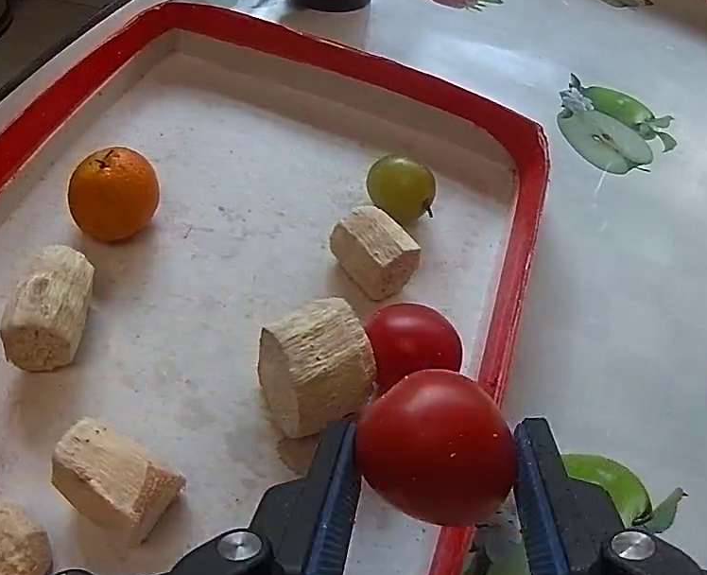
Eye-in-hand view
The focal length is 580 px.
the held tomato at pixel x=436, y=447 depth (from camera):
0.107 meters
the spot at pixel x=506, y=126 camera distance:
0.254 meters
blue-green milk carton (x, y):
no blue-green milk carton in this image
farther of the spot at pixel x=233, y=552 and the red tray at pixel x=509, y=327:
the red tray at pixel x=509, y=327
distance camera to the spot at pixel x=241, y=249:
0.218 meters
